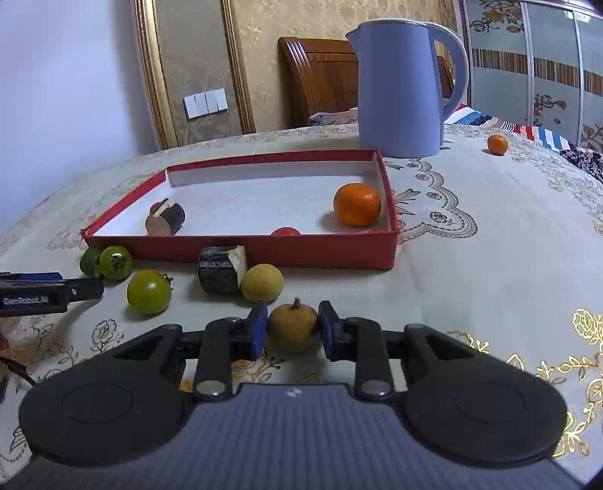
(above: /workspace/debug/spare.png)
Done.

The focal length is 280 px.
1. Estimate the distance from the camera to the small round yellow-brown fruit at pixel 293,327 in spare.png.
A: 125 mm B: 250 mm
A
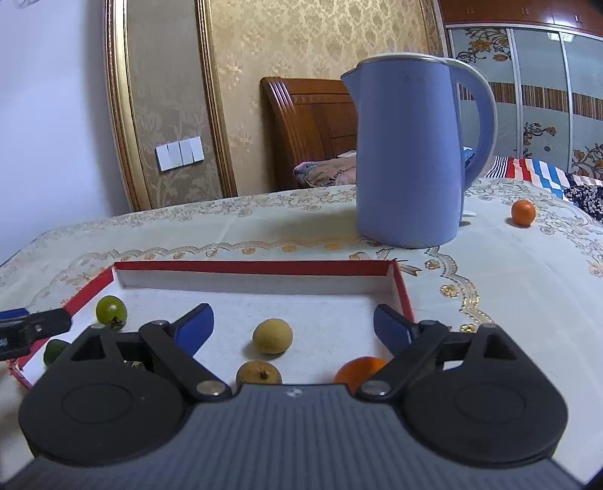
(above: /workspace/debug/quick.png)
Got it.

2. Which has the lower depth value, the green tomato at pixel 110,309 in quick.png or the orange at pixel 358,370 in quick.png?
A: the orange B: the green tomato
A
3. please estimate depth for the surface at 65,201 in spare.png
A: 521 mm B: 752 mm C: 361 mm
A
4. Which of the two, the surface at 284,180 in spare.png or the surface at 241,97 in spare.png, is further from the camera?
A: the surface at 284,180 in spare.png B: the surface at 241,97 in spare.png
B
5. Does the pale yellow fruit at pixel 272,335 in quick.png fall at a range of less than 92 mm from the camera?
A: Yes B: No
B
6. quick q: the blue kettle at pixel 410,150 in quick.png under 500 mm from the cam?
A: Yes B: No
A
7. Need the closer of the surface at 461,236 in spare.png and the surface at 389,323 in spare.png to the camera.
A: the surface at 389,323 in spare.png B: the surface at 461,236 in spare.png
A
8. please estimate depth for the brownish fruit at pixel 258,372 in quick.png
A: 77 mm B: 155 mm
B
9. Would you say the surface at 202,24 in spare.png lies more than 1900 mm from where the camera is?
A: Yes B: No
B
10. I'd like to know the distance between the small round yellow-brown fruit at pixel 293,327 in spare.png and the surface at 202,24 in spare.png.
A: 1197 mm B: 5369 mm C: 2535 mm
A
